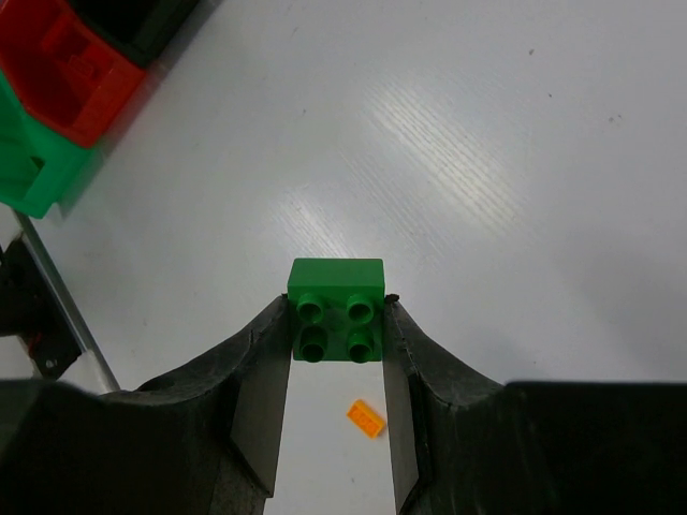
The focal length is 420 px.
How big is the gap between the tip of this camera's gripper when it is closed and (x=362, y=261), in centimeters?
1.9

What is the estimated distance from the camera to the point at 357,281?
0.14 metres

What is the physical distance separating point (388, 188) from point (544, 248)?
13.8 cm

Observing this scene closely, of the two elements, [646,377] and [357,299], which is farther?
[646,377]

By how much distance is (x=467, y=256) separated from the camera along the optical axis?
34.5 centimetres

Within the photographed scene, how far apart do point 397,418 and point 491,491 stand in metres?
0.05

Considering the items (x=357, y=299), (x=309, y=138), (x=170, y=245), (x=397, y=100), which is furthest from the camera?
(x=170, y=245)

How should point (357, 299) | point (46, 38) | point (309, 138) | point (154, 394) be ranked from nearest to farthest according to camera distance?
point (154, 394) → point (357, 299) → point (309, 138) → point (46, 38)

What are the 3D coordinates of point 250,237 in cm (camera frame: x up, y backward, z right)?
(1.8, -43.1, -10.4)

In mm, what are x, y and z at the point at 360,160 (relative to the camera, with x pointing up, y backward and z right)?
(86, -385, 7)

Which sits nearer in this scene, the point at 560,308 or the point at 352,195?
the point at 560,308

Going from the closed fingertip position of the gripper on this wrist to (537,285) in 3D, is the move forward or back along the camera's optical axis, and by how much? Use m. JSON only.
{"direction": "forward", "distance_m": 0.174}

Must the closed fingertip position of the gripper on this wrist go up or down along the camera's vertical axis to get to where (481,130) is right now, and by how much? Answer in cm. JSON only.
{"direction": "up", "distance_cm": 12.0}

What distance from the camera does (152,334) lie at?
48.2 centimetres

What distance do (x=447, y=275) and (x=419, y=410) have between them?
0.29 metres

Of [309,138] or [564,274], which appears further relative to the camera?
[309,138]

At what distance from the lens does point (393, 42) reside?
376 mm

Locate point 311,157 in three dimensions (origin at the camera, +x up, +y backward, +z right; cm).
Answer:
(9.4, -40.5, -3.9)

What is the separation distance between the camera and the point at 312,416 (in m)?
0.40

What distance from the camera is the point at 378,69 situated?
381 mm

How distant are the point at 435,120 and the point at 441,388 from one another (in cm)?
32.3

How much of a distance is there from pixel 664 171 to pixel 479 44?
0.562 feet

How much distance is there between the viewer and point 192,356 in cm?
45.8

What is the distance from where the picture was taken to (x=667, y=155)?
293mm

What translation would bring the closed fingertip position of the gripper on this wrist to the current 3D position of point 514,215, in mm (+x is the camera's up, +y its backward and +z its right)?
(50, -182, 134)

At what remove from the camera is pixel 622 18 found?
1.006 feet
